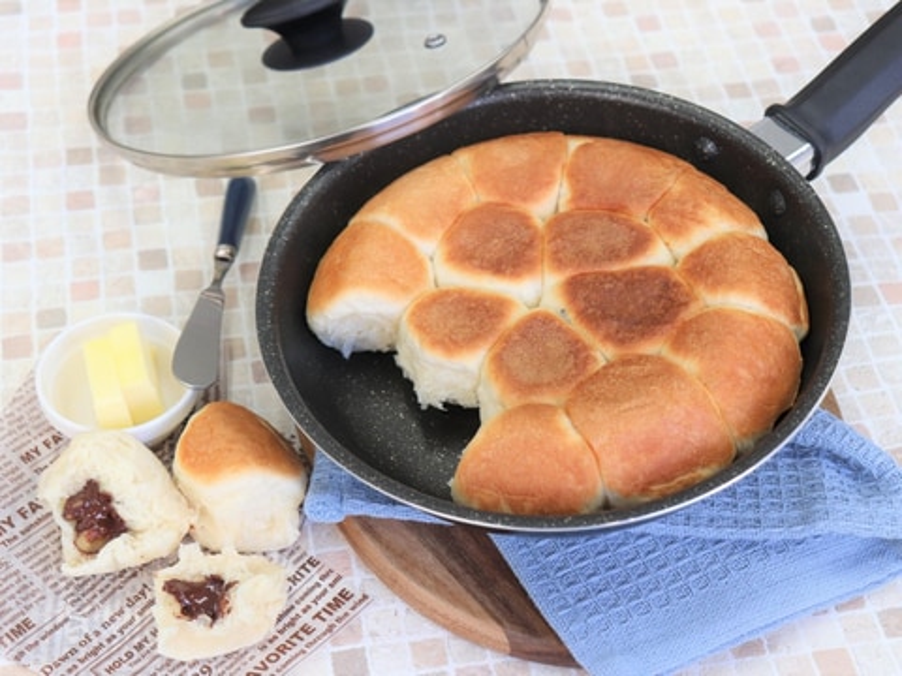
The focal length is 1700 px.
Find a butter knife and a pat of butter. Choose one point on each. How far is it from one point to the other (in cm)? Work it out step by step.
Butter knife: pixel (213, 297), depth: about 79.3 cm
Pat of butter: pixel (123, 378), depth: about 74.3 cm
Gap in the image plane: about 4.9 cm
Depth gap = 79.3 - 74.3 = 5.0 cm
Total distance = sqrt(gap in the image plane^2 + depth gap^2) = sqrt(4.9^2 + 5.0^2) = 7.0 cm
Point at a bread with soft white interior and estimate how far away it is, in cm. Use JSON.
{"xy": [113, 504], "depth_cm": 70.5}
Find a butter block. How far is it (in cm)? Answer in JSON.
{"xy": [136, 372], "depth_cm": 74.4}
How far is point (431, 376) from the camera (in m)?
0.732
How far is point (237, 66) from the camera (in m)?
0.777
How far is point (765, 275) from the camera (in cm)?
72.3
